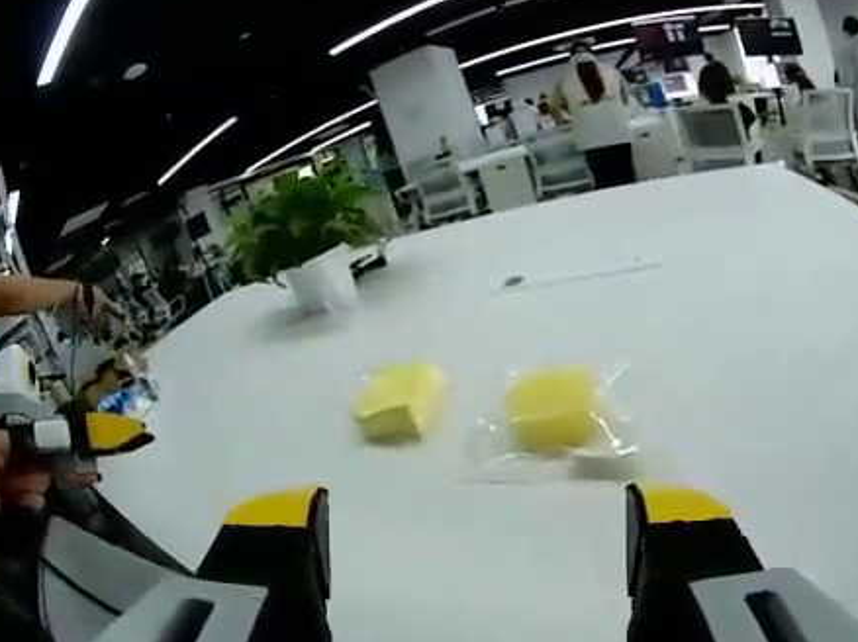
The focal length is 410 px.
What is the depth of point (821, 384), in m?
0.266
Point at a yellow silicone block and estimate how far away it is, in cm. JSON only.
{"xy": [398, 404], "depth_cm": 40.5}
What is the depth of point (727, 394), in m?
0.312
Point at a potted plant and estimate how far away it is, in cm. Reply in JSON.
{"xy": [292, 237], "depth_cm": 79.3}
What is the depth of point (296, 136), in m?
5.379
